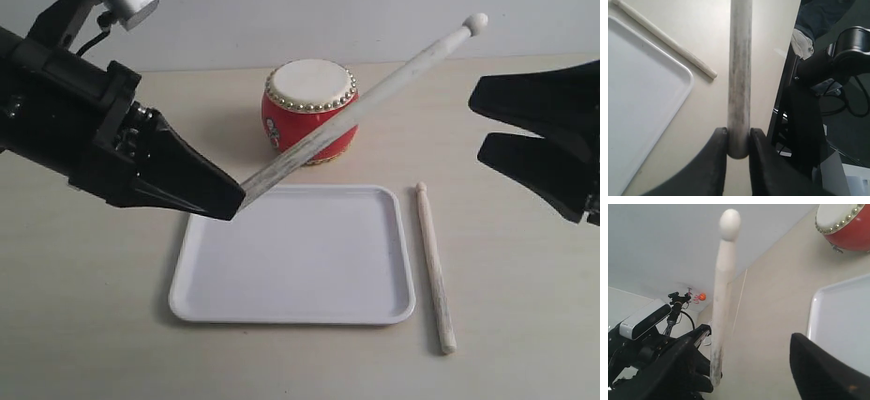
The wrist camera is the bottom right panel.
lateral delta fingertips to the drum at pixel 847,230
=> Something like 18.1 cm right.
how far is the drum at pixel 847,230 in front of gripper along the direction its pointing
=> I'd say 24.8 cm.
